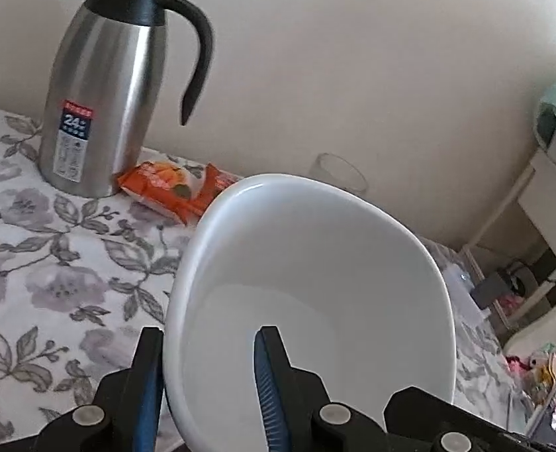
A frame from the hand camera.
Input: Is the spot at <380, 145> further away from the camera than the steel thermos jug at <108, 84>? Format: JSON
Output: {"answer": true}
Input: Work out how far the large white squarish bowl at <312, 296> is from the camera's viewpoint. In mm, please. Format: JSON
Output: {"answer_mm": 176}
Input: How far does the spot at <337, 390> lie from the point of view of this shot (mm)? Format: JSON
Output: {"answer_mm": 160}
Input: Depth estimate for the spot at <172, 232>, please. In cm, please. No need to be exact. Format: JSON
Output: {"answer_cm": 46}
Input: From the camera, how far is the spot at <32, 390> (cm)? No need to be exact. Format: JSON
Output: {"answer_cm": 26}
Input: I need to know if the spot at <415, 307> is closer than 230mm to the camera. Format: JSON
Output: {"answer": true}
